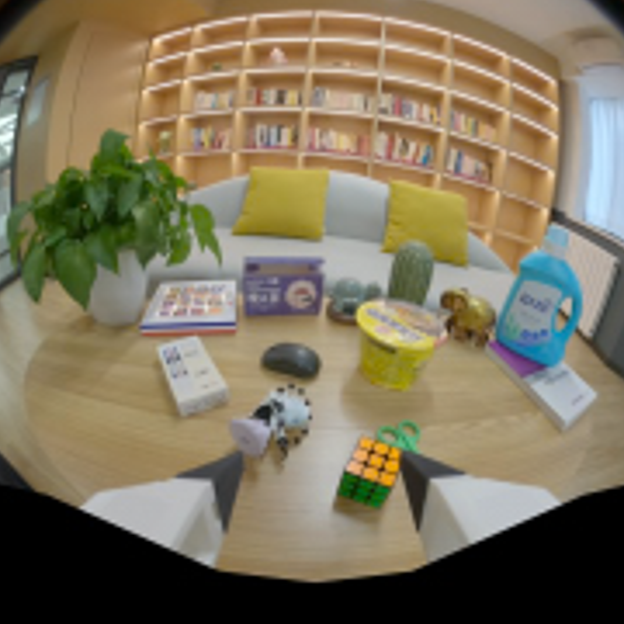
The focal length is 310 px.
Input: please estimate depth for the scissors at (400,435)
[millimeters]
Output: 368 millimeters.
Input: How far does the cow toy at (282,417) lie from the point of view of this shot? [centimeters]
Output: 34.5 centimeters.
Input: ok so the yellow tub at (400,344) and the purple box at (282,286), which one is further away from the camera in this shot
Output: The purple box.
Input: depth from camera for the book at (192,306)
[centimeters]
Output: 58.5 centimeters.
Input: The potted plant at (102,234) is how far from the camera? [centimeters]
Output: 37.7 centimeters.
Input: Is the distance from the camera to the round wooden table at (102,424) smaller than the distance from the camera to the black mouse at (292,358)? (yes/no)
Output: Yes.
